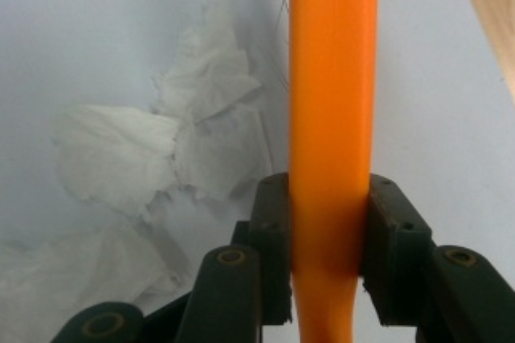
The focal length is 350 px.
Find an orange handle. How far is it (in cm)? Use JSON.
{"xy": [332, 26], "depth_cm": 8.1}
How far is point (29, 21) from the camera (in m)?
0.138
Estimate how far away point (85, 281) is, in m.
0.136
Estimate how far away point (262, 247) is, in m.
0.076
